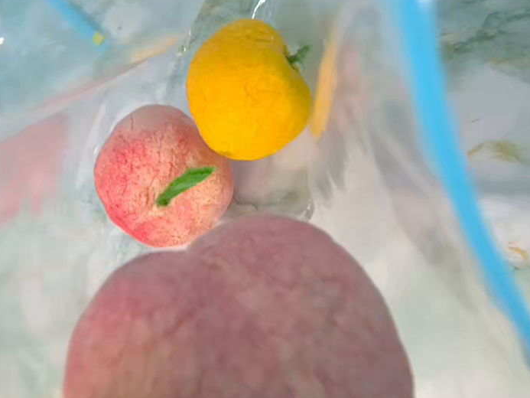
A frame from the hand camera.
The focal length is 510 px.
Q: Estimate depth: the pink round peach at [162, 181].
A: Approximately 0.279 m
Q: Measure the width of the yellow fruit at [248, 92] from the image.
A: Approximately 0.056 m
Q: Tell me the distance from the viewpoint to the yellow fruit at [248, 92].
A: Approximately 0.249 m
